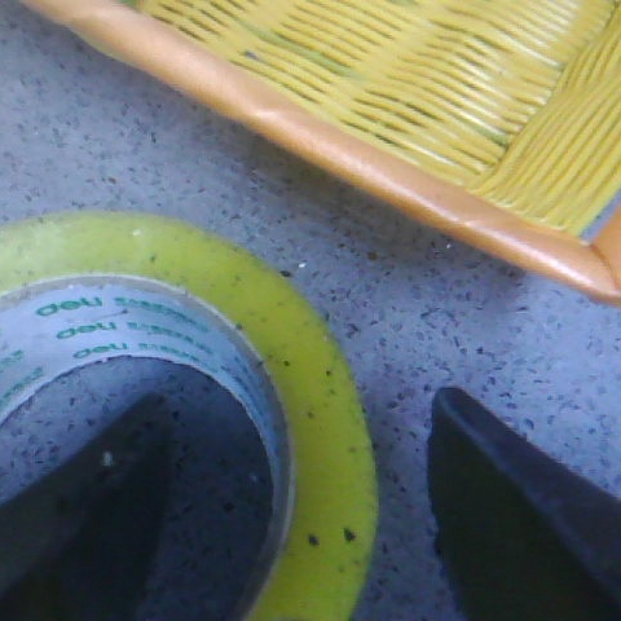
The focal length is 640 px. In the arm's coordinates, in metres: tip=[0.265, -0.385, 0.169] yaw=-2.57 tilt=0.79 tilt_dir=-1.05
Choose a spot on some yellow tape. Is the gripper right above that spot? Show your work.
Yellow tape: pixel (315, 581)
Going straight down, the gripper lands at: (297, 465)
Offset right in the picture: about 0.003 m
Offset up in the picture: about -0.019 m
Picture right, in the arm's axes = (cos(yaw), sin(yaw)) = (cos(-2.57), sin(-2.57)) = (-0.841, -0.541)
Picture up, in the arm's axes = (-sin(yaw), cos(yaw)) = (0.541, -0.841)
Move = offset right * picture right + offset up * picture up = 0.003 * (-0.841, -0.541) + (-0.019) * (0.541, -0.841) = (-0.013, 0.014) m
New position = tip + move = (0.265, -0.385) + (-0.013, 0.014) = (0.252, -0.371) m
Distance to move = sqrt((-0.013)^2 + 0.014^2) = 0.019 m
Lined up (within 0.02 m)? 0.019 < 0.02, so yes
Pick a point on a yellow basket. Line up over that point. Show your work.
Yellow basket: pixel (498, 119)
Going straight down, the gripper lands at: (297, 465)
Offset right in the picture: about 0.066 m
Offset up in the picture: about 0.116 m
Picture right, in the arm's axes = (cos(yaw), sin(yaw)) = (cos(-2.57), sin(-2.57)) = (-0.841, -0.541)
Picture up, in the arm's axes = (-sin(yaw), cos(yaw)) = (0.541, -0.841)
Move = offset right * picture right + offset up * picture up = 0.066 * (-0.841, -0.541) + 0.116 * (0.541, -0.841) = (0.007, -0.133) m
New position = tip + move = (0.265, -0.385) + (0.007, -0.133) = (0.272, -0.518) m
Distance to move = sqrt(0.007^2 + (-0.133)^2) = 0.133 m
Lined up before moving (within 0.02 m)? 0.133 >= 0.02, so no
